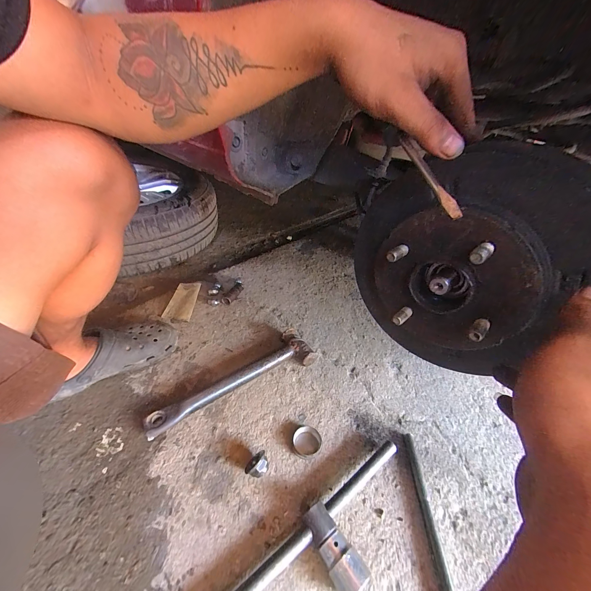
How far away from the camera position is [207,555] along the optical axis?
34.0 centimetres

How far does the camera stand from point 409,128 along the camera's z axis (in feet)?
0.62

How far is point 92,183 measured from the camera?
0.24 metres

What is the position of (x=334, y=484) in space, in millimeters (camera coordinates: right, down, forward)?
(62, 303, 415)

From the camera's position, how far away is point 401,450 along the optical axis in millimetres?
463

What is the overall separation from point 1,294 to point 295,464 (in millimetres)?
440

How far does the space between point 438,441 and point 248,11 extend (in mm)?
637

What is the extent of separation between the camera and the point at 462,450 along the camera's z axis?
18.75 inches

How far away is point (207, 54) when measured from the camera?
0.20 metres

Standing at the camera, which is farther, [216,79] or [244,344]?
[244,344]

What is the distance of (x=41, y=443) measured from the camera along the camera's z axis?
419 millimetres

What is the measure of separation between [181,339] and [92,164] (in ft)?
1.47

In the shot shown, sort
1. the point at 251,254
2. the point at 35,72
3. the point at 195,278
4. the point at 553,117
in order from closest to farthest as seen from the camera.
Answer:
the point at 35,72
the point at 553,117
the point at 195,278
the point at 251,254

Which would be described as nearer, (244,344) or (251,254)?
(244,344)

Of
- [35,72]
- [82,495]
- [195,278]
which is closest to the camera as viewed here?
[35,72]

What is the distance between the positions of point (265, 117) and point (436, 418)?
0.67 metres

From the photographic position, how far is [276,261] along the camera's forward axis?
0.91 metres

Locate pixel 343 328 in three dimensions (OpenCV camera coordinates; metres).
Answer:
(0.126, 0.086, 0.688)

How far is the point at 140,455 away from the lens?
0.42m

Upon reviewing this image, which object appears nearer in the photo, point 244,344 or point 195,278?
point 244,344

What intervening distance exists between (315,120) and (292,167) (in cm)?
9.7

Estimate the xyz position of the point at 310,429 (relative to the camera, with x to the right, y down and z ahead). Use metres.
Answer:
(0.027, 0.245, 0.474)

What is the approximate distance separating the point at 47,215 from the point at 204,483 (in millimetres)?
407
